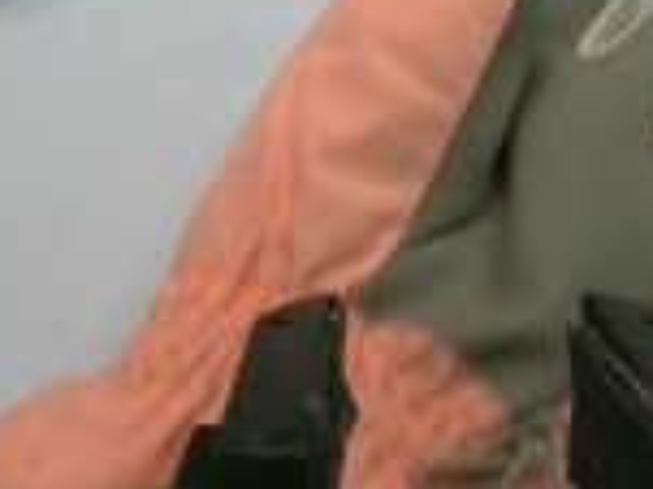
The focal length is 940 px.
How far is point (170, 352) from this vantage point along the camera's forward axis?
0.18m

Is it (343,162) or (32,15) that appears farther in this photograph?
(32,15)

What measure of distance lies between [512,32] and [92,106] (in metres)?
0.11

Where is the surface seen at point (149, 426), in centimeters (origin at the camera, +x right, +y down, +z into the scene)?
(-3.1, 3.3, 16.8)

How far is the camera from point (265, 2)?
10.10 inches

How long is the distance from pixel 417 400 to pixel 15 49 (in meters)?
0.15

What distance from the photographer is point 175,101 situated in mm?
239

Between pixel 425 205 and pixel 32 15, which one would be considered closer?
pixel 425 205

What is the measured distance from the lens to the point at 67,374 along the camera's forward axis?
19.9 centimetres

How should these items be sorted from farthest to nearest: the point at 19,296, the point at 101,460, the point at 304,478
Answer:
the point at 19,296 → the point at 101,460 → the point at 304,478

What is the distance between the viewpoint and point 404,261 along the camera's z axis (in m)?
0.18

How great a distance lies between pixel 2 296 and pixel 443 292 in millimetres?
99

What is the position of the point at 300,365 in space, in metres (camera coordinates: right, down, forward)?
(-0.002, 0.012, 0.089)

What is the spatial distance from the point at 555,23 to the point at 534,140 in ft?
0.11

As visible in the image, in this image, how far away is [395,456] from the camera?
155 millimetres

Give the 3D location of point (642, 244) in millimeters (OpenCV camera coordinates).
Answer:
(61, 0, 178)

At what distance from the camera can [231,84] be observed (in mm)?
241

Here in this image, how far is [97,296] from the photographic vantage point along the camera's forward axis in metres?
0.21

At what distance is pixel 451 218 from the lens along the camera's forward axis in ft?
0.61

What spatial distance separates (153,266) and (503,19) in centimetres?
9.2

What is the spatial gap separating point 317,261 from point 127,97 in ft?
0.28

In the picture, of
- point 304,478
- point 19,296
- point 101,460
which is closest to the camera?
point 304,478
